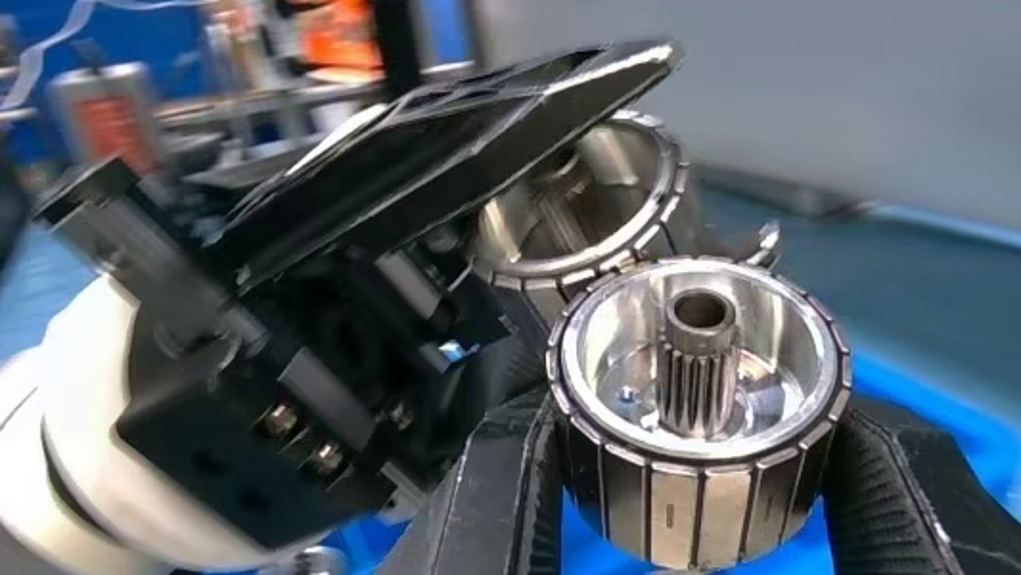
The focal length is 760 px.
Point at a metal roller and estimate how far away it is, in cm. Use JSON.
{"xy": [700, 374], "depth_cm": 8.4}
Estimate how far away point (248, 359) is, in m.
0.11
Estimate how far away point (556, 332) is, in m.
0.09
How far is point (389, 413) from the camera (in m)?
0.13
